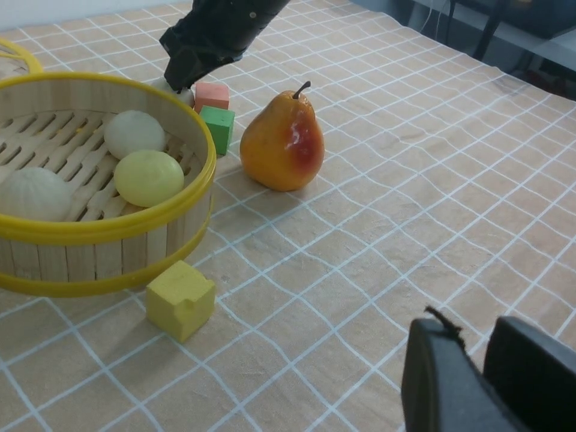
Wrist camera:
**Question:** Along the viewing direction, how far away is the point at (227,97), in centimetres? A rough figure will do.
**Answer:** 58 centimetres

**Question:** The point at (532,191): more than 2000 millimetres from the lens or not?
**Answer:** no

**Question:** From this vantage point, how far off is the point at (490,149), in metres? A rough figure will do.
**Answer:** 0.73 metres

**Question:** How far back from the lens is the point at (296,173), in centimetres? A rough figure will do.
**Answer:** 51 centimetres

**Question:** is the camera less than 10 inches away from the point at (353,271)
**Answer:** no

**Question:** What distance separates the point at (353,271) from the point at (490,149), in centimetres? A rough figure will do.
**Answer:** 35 centimetres

